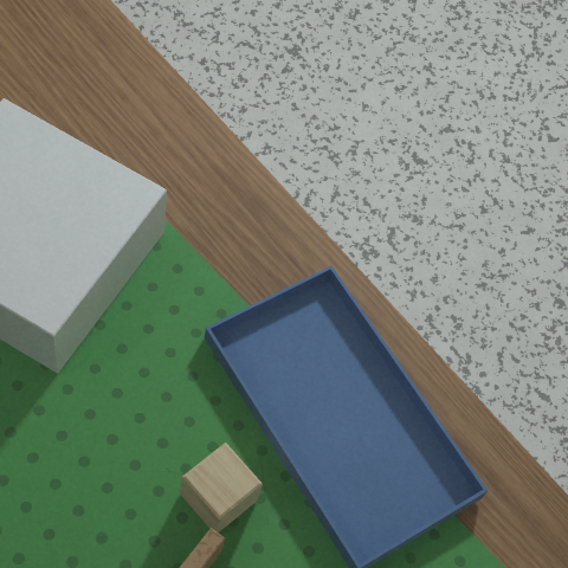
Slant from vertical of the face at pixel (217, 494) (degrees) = 90
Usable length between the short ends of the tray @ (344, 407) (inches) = 7
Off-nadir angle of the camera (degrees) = 29
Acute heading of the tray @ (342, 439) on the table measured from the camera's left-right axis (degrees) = 58
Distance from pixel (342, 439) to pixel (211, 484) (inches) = 4
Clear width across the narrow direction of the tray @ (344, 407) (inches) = 4
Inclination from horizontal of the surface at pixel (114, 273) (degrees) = 90
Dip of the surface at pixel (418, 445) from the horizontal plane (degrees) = 0
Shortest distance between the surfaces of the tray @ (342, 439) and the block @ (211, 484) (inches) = 1
